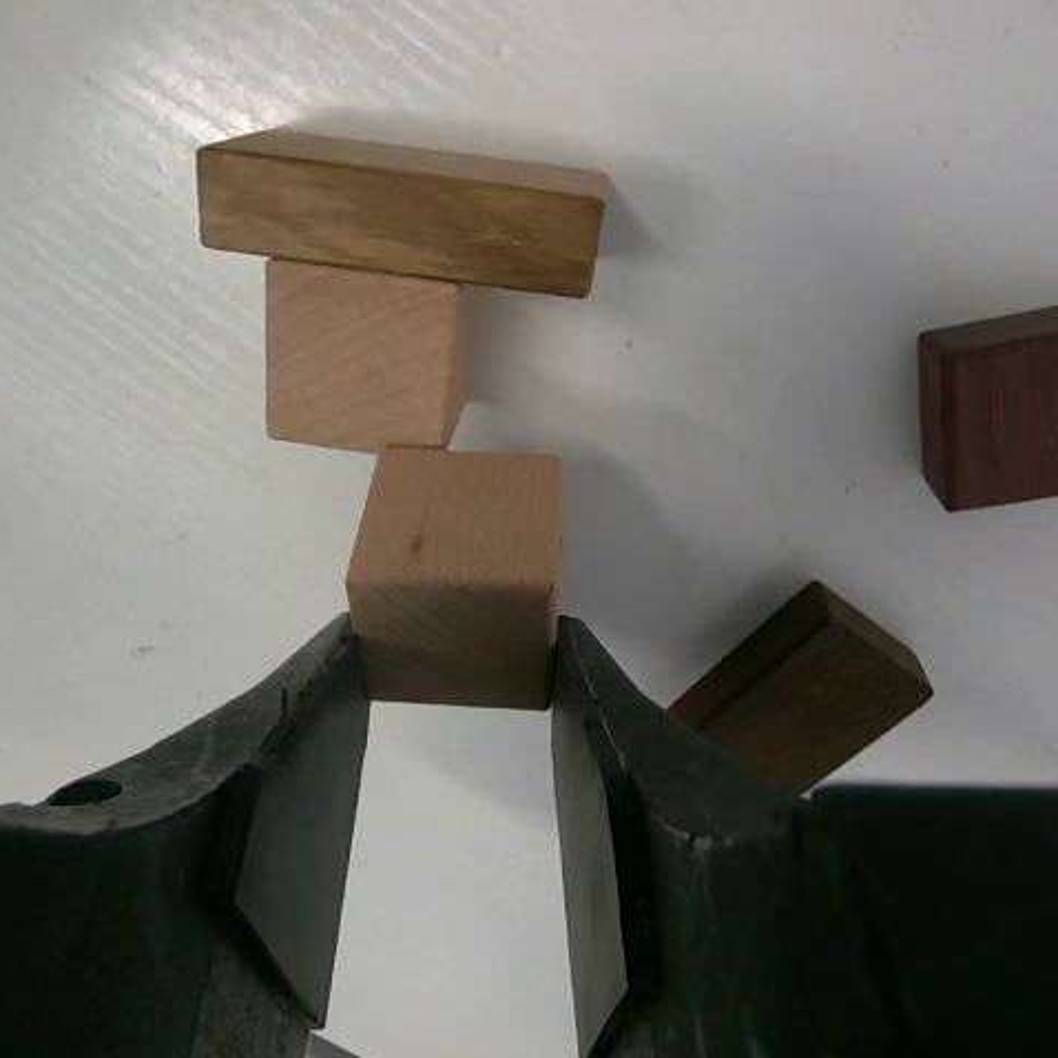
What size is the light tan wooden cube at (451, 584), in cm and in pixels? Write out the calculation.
Actual size ≈ 4.0 cm
Edges: (444, 702), (460, 452)
Apparent size = √((460 − 444)² + (702 − 452)²) = 251 px
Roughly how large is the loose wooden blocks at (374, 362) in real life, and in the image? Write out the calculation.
Actual size ≈ 3.2 cm
Edges: (265, 349), (465, 373)
Apparent size = √((465 − 265)² + (373 − 349)²) = 201 px
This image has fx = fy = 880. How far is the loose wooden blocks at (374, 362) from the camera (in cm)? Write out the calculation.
Depth = focal length × actual size / apparent size = 880 × 3.2 / 201 = 14.0 cm
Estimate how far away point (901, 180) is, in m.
0.141
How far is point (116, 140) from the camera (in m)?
0.153
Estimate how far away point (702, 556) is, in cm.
17.9
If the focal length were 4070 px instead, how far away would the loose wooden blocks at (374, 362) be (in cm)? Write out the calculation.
Depth = focal length × actual size / apparent size = 4070 × 3.2 / 201 = 64.8 cm
